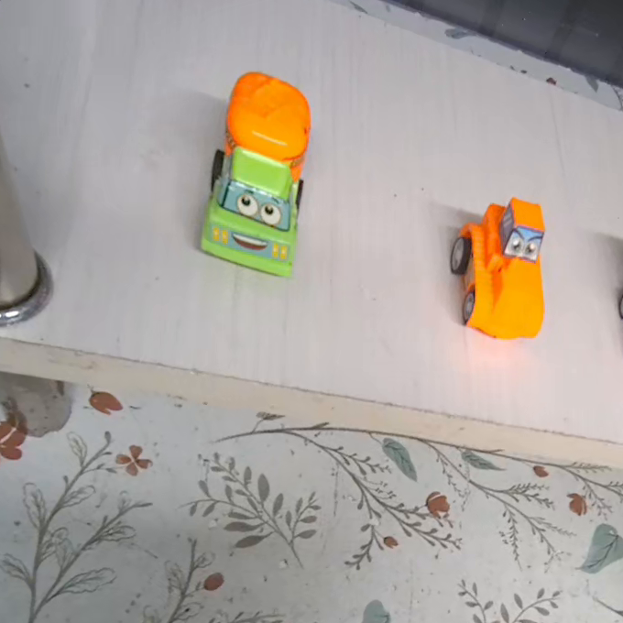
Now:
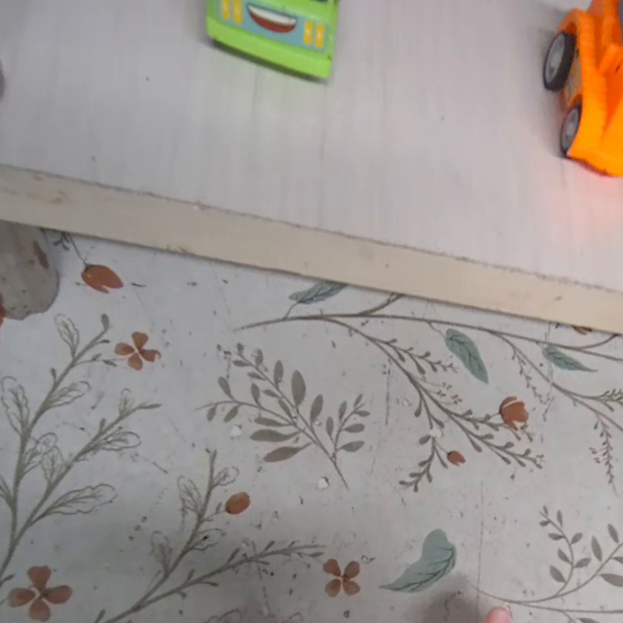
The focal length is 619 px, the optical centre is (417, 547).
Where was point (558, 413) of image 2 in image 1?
[473, 504]
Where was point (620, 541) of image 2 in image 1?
[524, 607]
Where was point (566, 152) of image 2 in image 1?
[466, 322]
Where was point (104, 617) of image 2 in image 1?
out of view
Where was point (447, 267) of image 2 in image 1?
[377, 409]
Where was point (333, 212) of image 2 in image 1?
[292, 372]
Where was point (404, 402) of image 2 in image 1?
[349, 498]
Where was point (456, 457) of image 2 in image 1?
[391, 541]
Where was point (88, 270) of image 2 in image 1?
[94, 396]
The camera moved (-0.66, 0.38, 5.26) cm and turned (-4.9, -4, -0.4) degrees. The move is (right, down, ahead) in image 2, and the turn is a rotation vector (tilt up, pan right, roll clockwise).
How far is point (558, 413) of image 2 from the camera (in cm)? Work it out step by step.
In image 1: (473, 504)
Lens distortion: small, but non-square pixels can throw off triangulation
Depth ≈ 23.4 cm
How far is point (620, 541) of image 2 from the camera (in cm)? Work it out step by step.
In image 1: (524, 607)
Lens distortion: small
With the camera's turn undone = (524, 607) rotated by (4.9, 4, 0.4) degrees = (568, 555)
Disparity in x = 568 - 620 = -52 px
Pixels from centre = 568 - 417 = 151 px
Depth = (focal length × move right - pixels from centre × move ahead) / disparity = (619 × (-0.66) - 151 × 5.26) / (-52) = (-408.54 - 794.26) / (-52) = -1202.8 / (-52) = 23.1 cm
